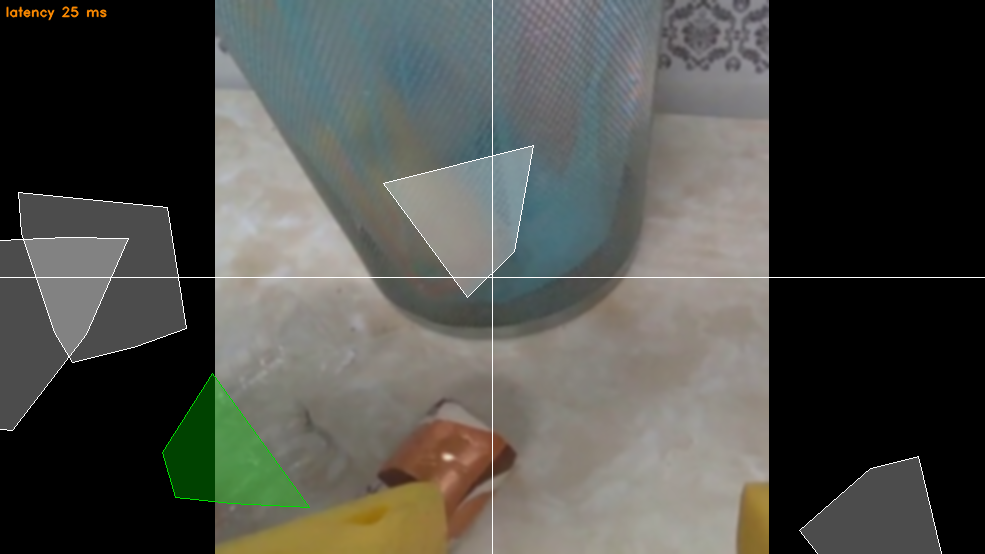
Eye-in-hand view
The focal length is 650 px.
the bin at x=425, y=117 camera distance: 283mm
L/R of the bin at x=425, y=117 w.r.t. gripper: left
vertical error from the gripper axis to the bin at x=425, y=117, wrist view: 10mm up
